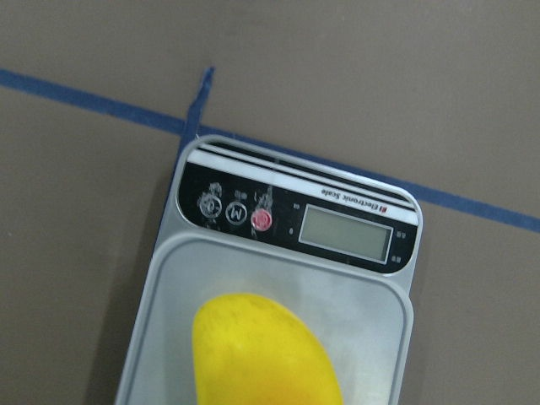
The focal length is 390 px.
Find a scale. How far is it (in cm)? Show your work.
Position in the image: (317, 238)
Endpoints: (150, 265), (410, 331)
Size in pixels = sqrt((410 - 150)^2 + (331 - 265)^2) = 268 px
True size: about 15.2 cm
Depth = focal length * true size / size in pixels = 390 * 15.2 / 268 = 22.1 cm
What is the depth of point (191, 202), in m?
0.215
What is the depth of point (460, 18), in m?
0.265
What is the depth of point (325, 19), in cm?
25.1
